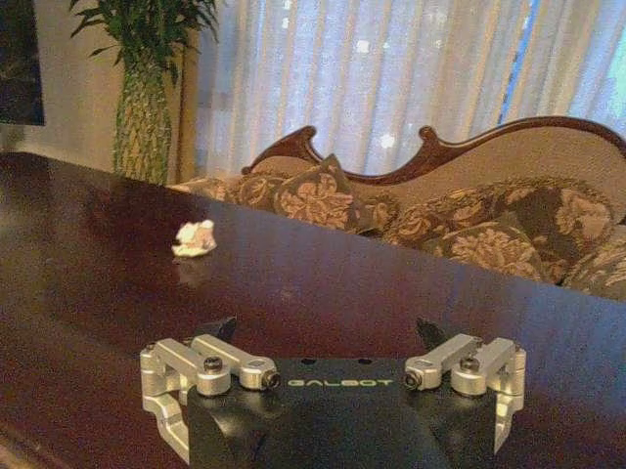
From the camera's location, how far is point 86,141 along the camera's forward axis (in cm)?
269.4

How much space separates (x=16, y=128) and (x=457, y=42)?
2.62 m

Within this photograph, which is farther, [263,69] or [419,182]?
[263,69]

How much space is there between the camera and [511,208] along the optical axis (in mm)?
1352

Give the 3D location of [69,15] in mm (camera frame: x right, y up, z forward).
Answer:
(-1489, 1383, 2359)

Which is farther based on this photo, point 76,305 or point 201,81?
point 201,81

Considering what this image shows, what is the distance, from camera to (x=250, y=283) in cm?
37.9

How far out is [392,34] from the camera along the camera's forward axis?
220.4 centimetres

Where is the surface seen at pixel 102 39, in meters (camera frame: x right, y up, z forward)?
(-1.419, 1.356, 2.598)

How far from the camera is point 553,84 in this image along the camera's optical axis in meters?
1.98

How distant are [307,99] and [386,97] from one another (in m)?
0.52

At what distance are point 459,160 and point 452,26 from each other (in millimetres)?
949

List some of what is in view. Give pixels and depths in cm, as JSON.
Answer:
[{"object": "table", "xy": [88, 283], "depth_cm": 33.8}]

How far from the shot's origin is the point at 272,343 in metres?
0.29

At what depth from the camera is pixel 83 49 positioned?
8.203 feet

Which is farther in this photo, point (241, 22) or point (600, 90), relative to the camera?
point (241, 22)

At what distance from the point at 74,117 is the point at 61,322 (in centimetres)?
283.2

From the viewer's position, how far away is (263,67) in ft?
8.40
